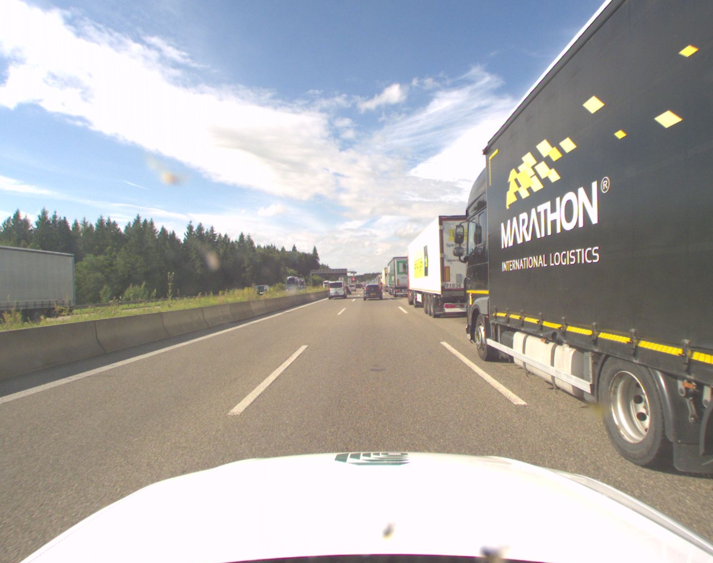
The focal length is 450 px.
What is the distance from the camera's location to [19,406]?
238 inches

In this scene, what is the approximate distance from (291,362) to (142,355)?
156 inches

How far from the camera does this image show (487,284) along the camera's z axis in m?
7.86

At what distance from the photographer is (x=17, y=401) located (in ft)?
20.5

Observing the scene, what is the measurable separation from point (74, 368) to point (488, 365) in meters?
7.97

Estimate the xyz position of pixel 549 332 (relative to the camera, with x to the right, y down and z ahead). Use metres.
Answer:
(2.24, 0.59, 5.12)

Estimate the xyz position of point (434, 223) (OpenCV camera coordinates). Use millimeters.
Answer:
(3076, -2221, 17290)

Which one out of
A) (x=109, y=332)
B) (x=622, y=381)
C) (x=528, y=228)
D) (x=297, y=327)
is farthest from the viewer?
(x=297, y=327)

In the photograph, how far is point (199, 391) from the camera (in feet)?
21.4

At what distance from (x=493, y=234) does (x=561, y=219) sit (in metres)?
2.48

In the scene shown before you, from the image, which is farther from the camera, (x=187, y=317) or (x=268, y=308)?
(x=268, y=308)

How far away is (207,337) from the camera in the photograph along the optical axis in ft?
46.5

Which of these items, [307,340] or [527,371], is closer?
[527,371]

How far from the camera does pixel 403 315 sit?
827 inches

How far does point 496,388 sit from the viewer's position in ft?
20.2

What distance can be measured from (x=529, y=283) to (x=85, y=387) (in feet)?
22.3

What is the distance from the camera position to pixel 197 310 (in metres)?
17.5

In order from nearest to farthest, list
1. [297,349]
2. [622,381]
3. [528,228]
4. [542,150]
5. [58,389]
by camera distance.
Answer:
[622,381]
[542,150]
[528,228]
[58,389]
[297,349]

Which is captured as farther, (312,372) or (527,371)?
(312,372)

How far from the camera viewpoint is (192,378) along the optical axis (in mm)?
7643

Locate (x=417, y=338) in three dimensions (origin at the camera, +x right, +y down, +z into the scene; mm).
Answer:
(1700, 1543, 12217)

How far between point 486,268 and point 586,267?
3329mm

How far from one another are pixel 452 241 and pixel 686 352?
540 inches
